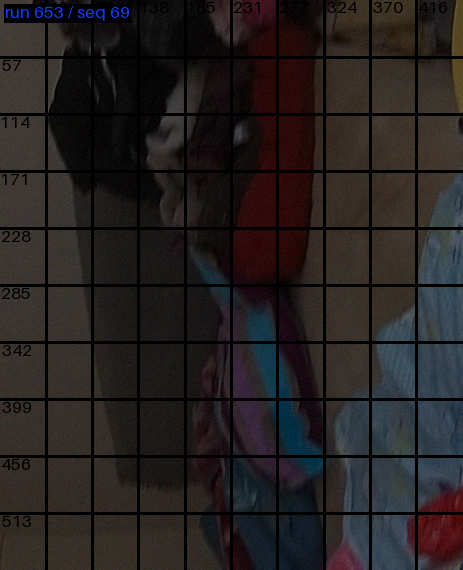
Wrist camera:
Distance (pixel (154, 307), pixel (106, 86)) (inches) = 38
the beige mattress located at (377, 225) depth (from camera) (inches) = 24
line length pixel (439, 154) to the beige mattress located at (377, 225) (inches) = 6
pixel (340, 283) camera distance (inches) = 31
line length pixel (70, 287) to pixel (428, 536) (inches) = 76
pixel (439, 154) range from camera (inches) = 20
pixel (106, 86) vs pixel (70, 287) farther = pixel (70, 287)
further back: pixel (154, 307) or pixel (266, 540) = pixel (154, 307)
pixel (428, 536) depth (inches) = 12
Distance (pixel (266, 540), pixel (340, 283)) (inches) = 23
